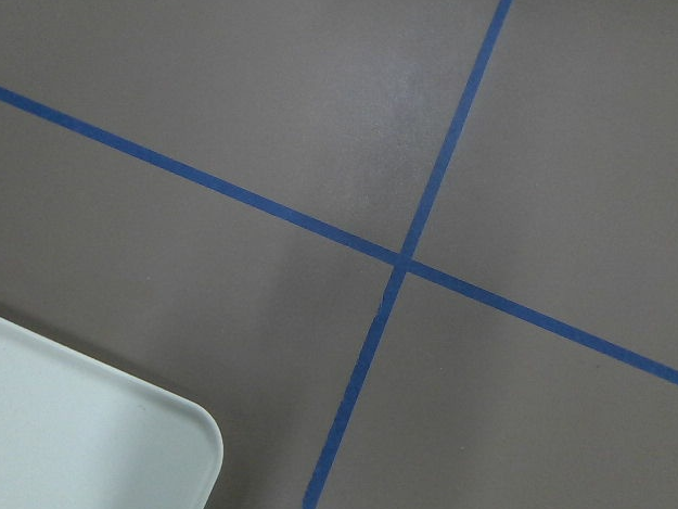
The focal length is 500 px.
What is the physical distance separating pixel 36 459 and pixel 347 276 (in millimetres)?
241

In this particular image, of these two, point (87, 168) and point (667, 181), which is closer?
point (87, 168)

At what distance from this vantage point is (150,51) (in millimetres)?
401

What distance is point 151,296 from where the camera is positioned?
35.8 centimetres

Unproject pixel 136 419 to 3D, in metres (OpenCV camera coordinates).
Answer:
(-0.136, 0.111, 0.336)

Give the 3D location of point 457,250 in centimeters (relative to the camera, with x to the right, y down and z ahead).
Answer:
(9.1, -0.3, 38.7)

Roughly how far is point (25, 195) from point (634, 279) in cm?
46.8

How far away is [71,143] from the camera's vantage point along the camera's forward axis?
1.238 feet

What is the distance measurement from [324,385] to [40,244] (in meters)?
0.23

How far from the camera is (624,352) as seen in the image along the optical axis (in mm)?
380

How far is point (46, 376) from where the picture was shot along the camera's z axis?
33.6 centimetres

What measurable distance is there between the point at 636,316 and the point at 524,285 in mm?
91

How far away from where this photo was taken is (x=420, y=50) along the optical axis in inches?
16.69

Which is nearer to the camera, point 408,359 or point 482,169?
point 408,359

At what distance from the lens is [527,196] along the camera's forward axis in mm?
402

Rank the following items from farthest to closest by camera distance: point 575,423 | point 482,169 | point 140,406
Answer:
point 482,169, point 575,423, point 140,406

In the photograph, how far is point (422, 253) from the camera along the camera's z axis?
0.38 meters

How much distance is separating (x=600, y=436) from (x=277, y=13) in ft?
1.37

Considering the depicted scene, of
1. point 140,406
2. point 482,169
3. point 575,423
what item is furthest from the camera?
point 482,169

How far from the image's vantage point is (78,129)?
0.38 m

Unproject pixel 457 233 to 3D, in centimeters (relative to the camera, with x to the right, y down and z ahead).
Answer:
(9.2, -1.6, 39.0)

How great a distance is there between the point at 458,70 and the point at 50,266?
35.5 cm

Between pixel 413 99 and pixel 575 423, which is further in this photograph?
pixel 413 99
